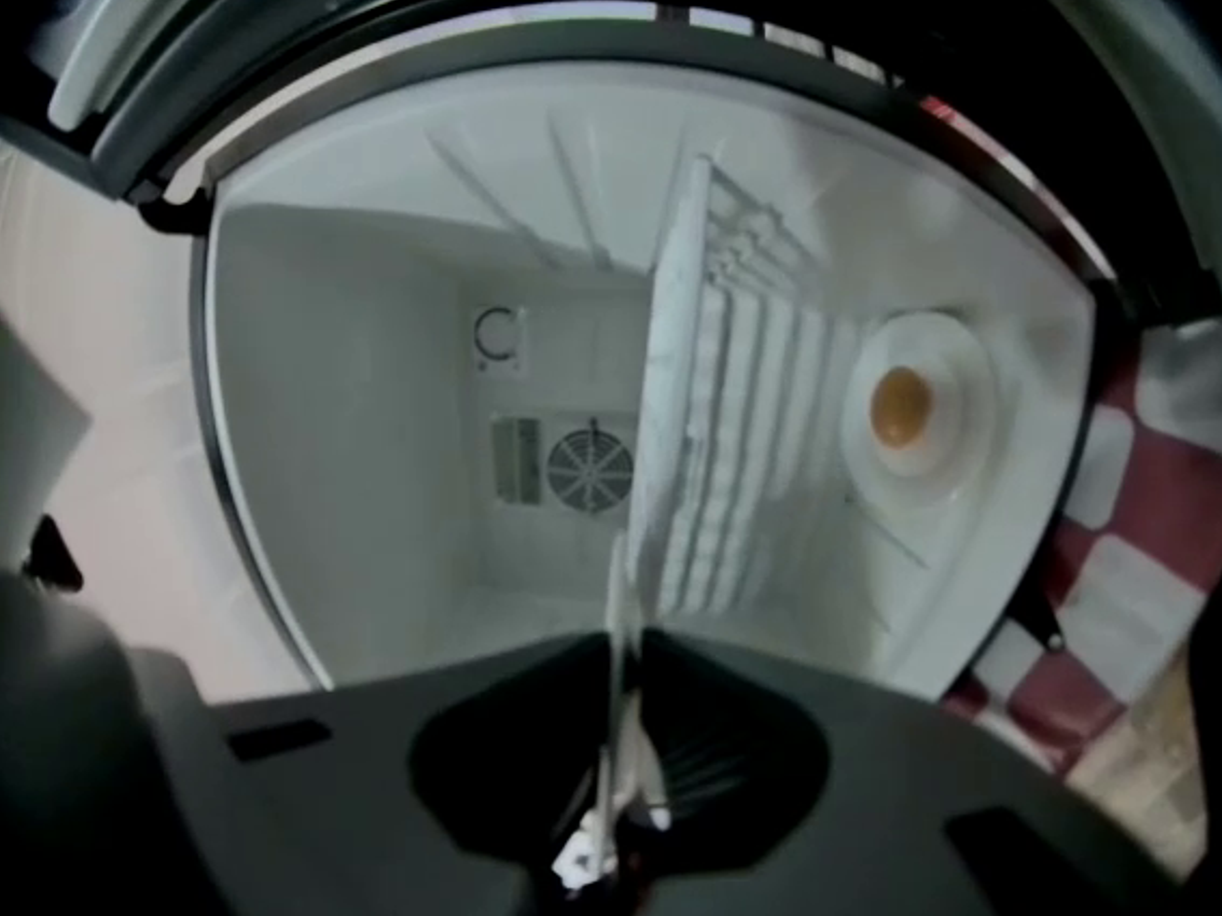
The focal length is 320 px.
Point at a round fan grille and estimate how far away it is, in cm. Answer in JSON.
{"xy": [591, 468], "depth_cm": 29.4}
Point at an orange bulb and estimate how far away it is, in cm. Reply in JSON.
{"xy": [904, 408], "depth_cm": 18.1}
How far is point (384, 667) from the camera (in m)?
0.19
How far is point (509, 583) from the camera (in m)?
0.36
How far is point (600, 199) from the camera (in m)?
0.11
